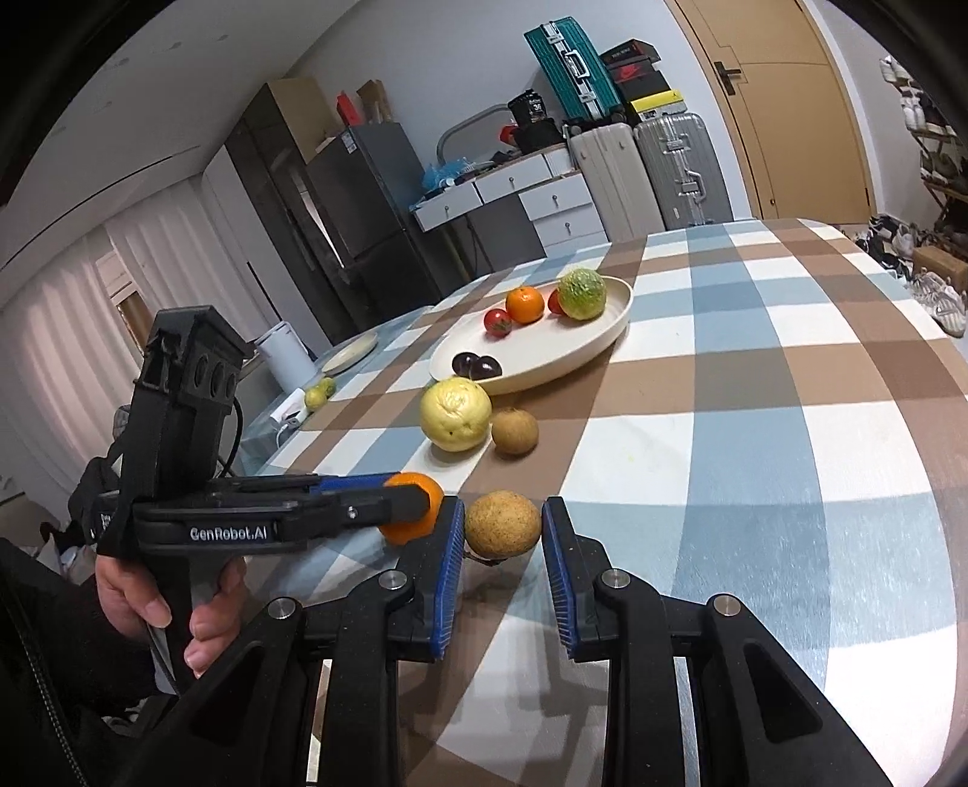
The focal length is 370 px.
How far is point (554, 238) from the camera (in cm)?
179.4
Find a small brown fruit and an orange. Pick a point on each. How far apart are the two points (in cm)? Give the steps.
Small brown fruit: pixel (502, 523), depth ≈ 11.8 cm
Orange: pixel (526, 304), depth ≈ 37.7 cm
Gap across the image ≈ 15.6 cm
Depth gap = 37.7 - 11.8 = 25.9 cm
Distance = √(gap across the image² + depth gap²) = √(15.6² + 25.9²) = 30.2 cm
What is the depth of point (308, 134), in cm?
181.9
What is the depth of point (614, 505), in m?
0.168
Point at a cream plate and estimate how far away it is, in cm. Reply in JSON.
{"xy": [361, 348], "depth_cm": 103.0}
